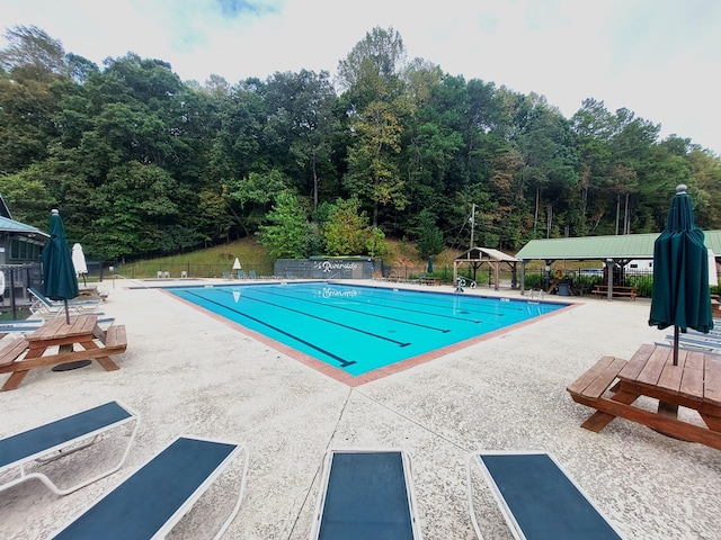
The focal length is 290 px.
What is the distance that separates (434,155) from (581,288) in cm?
1789

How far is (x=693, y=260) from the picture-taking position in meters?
2.42

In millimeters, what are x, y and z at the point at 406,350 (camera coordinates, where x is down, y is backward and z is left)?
(1627, -5902, -921)

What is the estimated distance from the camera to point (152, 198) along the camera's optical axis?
87.6 feet

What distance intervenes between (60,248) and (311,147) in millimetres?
27715

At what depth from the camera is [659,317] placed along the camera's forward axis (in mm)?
2561

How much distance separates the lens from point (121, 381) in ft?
11.8

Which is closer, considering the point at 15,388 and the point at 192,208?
the point at 15,388

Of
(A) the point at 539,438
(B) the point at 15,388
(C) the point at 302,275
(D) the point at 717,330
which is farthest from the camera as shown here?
(C) the point at 302,275

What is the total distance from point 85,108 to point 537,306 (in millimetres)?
38751

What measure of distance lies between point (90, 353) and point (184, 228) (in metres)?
29.6

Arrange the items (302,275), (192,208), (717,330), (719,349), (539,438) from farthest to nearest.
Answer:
(192,208) → (302,275) → (717,330) → (719,349) → (539,438)

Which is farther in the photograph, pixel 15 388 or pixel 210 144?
pixel 210 144

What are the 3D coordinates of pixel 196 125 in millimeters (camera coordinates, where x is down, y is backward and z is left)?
(-15642, -31578, 17712)

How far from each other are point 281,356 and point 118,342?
2.17m

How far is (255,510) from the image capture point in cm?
176

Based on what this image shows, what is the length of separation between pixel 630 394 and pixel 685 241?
54.4 inches

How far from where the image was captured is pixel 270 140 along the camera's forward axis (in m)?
29.0

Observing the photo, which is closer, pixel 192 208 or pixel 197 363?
pixel 197 363

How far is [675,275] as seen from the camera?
2516mm

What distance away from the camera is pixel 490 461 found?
1.72 m

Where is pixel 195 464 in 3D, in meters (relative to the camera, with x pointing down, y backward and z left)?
(1.15, -1.73, 0.98)

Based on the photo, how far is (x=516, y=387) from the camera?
11.6 ft
